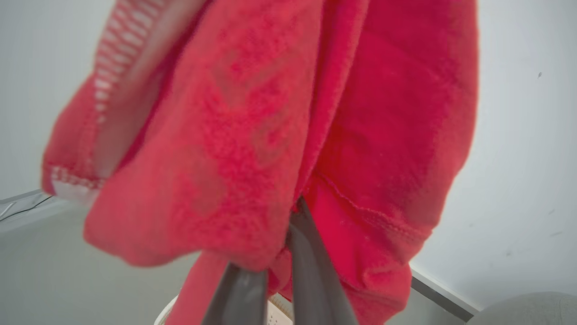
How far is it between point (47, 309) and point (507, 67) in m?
1.085

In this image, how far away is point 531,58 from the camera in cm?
35.1

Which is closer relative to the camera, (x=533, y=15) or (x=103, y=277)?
(x=533, y=15)

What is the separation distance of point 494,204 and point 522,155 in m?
0.112

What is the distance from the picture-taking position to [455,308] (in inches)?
22.63

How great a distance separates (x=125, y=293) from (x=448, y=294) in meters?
0.836

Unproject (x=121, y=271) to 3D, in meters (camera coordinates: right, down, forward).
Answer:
(-0.461, 0.253, 0.598)

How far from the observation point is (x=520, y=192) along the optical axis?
1.372 feet

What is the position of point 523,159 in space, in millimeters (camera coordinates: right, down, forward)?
(436, -36, 401)

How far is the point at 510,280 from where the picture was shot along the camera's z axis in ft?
1.553

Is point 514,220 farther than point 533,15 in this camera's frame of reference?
Yes

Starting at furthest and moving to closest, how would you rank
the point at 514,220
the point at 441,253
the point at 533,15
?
the point at 441,253, the point at 514,220, the point at 533,15

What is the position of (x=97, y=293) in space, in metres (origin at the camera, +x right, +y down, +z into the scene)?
(-0.486, 0.289, 0.540)

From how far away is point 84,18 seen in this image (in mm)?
512

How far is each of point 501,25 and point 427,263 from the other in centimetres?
54.1

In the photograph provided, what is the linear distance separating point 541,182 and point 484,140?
4.81 inches

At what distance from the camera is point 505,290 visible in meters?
0.487

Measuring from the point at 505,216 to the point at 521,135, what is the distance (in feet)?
0.555

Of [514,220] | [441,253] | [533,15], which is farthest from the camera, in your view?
[441,253]

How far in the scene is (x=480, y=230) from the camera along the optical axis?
0.487 m

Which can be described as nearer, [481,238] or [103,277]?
[481,238]

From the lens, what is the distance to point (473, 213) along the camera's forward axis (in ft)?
1.592

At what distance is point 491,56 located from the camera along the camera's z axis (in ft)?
1.263
